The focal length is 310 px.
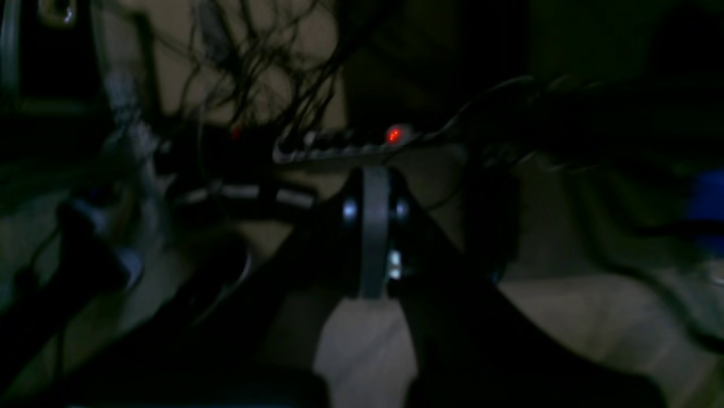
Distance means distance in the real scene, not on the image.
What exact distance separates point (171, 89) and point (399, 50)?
33.4 centimetres

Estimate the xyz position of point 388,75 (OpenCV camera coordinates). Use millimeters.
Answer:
(26, -173, 404)

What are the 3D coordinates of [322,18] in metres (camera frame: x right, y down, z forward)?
(-0.060, -0.247, 0.402)

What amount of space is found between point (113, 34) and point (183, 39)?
89 millimetres

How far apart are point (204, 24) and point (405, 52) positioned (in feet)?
0.921

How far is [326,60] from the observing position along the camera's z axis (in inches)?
16.23

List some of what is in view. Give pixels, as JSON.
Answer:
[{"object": "power strip", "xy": [345, 144]}]

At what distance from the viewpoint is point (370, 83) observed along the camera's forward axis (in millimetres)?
410

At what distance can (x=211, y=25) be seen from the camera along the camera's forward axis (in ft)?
1.378

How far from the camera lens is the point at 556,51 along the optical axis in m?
0.361

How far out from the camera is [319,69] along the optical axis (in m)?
0.415

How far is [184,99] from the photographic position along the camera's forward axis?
0.450 metres

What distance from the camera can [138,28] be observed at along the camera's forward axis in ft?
1.375

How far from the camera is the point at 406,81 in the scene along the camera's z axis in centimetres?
40.2

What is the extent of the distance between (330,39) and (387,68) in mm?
85
